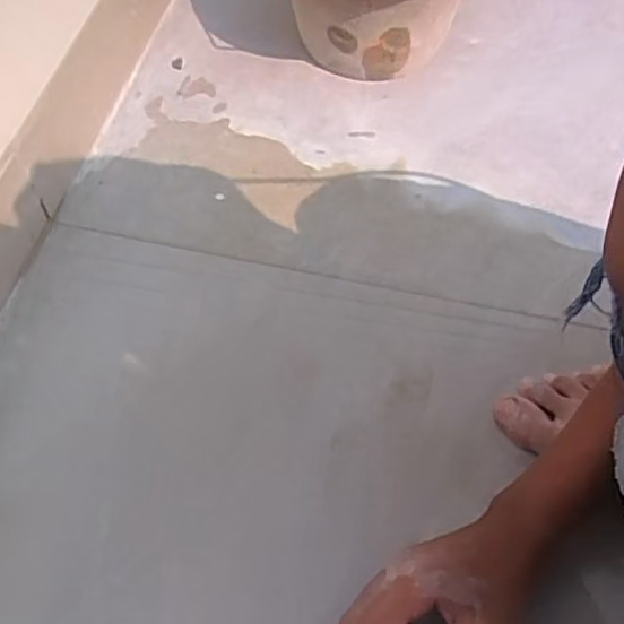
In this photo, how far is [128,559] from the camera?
50.9cm

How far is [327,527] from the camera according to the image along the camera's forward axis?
1.694ft

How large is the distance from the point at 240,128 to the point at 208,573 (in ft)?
1.442

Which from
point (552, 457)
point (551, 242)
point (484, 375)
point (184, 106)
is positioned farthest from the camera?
point (184, 106)

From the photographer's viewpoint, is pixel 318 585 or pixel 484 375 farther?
pixel 484 375

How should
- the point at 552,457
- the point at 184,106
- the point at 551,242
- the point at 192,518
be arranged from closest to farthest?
the point at 552,457 < the point at 192,518 < the point at 551,242 < the point at 184,106

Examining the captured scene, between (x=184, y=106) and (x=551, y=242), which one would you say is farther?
(x=184, y=106)

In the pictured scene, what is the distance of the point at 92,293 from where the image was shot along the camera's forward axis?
2.065 ft

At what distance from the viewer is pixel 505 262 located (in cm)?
63.2

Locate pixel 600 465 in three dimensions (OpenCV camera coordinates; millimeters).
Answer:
(190, 101, 461)

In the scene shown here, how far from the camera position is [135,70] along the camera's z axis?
2.486 ft

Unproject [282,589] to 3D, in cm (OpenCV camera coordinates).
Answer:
(-2.1, 19.7, 49.5)

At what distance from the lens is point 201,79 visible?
766 millimetres

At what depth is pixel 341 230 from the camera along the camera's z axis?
0.665 metres

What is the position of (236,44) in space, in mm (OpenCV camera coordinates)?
(-82, -290, 792)

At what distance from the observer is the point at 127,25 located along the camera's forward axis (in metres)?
0.755

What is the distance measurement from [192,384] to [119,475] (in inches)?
3.56

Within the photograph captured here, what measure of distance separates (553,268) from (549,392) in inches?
5.26

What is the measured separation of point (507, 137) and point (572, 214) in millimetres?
115

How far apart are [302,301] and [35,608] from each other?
0.314 meters

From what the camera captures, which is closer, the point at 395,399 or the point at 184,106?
the point at 395,399

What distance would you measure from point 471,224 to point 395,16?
209 millimetres

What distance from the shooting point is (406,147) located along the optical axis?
0.714m
